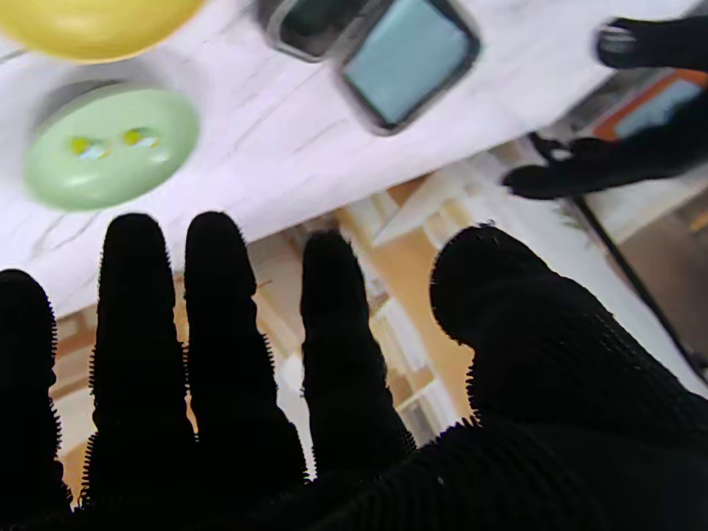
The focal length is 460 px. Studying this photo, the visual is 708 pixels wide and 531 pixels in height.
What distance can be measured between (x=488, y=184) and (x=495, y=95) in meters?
0.339

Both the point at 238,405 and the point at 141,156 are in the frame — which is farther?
the point at 141,156

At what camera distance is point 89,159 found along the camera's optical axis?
0.747 ft

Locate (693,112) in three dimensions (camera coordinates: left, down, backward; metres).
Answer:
(-0.179, -0.082, -0.278)

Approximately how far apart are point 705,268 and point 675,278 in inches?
7.62

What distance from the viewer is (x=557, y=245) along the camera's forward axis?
2.991ft

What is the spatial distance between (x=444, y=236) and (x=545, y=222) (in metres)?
0.244

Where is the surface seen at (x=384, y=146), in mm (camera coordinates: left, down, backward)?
(-28, -123, -483)

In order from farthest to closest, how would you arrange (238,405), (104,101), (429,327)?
(429,327) → (104,101) → (238,405)

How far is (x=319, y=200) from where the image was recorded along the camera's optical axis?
20.32 inches

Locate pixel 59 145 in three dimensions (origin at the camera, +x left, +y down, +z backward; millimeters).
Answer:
(143, -59, -202)

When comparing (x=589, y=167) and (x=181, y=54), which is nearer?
(x=181, y=54)

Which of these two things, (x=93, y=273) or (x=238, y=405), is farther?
(x=93, y=273)

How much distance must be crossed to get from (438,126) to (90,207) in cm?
38.8

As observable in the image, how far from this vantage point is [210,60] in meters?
0.232

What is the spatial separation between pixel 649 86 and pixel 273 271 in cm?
113.3

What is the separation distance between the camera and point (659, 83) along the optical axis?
4.063ft

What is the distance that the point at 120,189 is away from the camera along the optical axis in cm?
25.7

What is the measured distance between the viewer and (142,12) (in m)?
0.171

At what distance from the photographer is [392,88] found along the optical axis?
0.266 m

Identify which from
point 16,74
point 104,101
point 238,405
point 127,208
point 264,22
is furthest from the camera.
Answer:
point 127,208

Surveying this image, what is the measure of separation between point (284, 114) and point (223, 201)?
10.0cm

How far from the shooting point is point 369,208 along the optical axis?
2.341 ft
